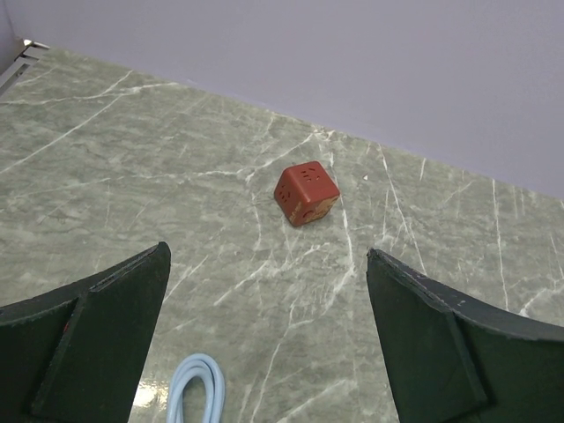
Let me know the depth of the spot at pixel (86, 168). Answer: Roughly 0.405 m.
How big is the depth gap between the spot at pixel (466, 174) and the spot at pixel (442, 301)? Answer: Roughly 0.541 m.
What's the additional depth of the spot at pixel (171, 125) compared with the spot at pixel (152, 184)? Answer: Roughly 0.064 m.
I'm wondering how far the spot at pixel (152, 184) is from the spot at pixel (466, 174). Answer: Roughly 0.541 m.
